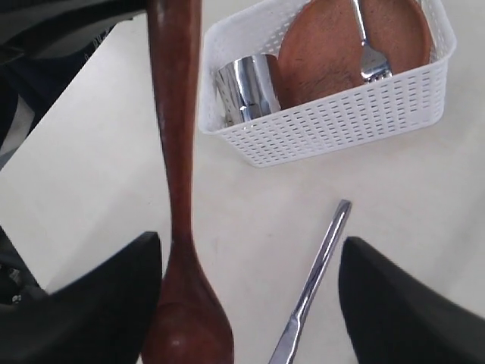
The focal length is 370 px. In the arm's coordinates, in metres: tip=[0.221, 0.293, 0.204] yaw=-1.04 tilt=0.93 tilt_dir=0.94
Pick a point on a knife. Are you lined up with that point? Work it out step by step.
Knife: at (310, 288)
Spot straight below the gripper: (370, 325)
Gap right in the picture ≈ -0.045 m
Gap up in the picture ≈ 0.030 m
Picture right, in the arm's axes = (cos(yaw), sin(yaw)) = (cos(-1.04), sin(-1.04)) = (0.506, -0.862)
Picture up, in the arm's axes = (-sin(yaw), cos(yaw)) = (0.862, 0.506)
Move = gap right × picture right + gap up × picture up = -0.045 × (0.506, -0.862) + 0.030 × (0.862, 0.506) = (0.003, 0.054) m
Goal = tip + move = (0.221, 0.293) + (0.003, 0.054) = (0.224, 0.347) m
Length of the move = √(0.003² + 0.054²) = 0.054 m
Lined up (within 0.02 m)? 0.054 ≥ 0.02, so no
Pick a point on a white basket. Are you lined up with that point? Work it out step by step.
White basket: at (341, 121)
Spot straight below the gripper: (370, 325)
Gap right in the picture ≈ 0.007 m, after correcting for the viewing angle (in raw pixels, the point is left of the landing spot)
Gap up in the picture ≈ 0.158 m
Picture right, in the arm's axes = (cos(yaw), sin(yaw)) = (cos(-1.04), sin(-1.04)) = (0.506, -0.862)
Picture up, in the arm's axes = (-sin(yaw), cos(yaw)) = (0.862, 0.506)
Move = gap right × picture right + gap up × picture up = 0.007 × (0.506, -0.862) + 0.158 × (0.862, 0.506) = (0.140, 0.074) m
Goal = tip + move = (0.221, 0.293) + (0.140, 0.074) = (0.361, 0.367) m
Length of the move = √(0.140² + 0.074²) = 0.158 m
Lined up (within 0.02 m)? 0.158 ≥ 0.02, so no
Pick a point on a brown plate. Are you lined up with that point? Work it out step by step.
Brown plate: at (326, 45)
Spot straight below the gripper: (370, 325)
Gap right in the picture ≈ 0.001 m
Gap up in the picture ≈ 0.257 m
Picture right, in the arm's axes = (cos(yaw), sin(yaw)) = (cos(-1.04), sin(-1.04)) = (0.506, -0.862)
Picture up, in the arm's axes = (-sin(yaw), cos(yaw)) = (0.862, 0.506)
Move = gap right × picture right + gap up × picture up = 0.001 × (0.506, -0.862) + 0.257 × (0.862, 0.506) = (0.222, 0.129) m
Goal = tip + move = (0.221, 0.293) + (0.222, 0.129) = (0.443, 0.422) m
Length of the move = √(0.222² + 0.129²) = 0.257 m
Lined up (within 0.02 m)? 0.257 ≥ 0.02, so no
